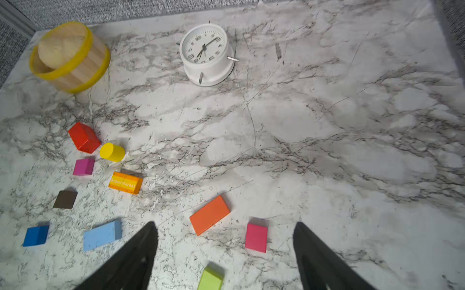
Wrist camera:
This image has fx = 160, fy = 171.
- Which object is closer to the gripper's fingertips in 3D space, the yellow cylinder at pixel (112, 152) or the blue cube at pixel (36, 234)?
- the yellow cylinder
- Which horizontal direction in the frame should the gripper slide to get away from the magenta cube at pixel (84, 164)?
- right
- Vertically in the image, from the blue cube at pixel (36, 234) to the magenta cube at pixel (84, 164): up or down?
- up
- Would the fingertips end up short of the magenta cube at pixel (84, 164) if the gripper moved forward exactly 10 in? Write 1 for yes and 0 for no.
- 0
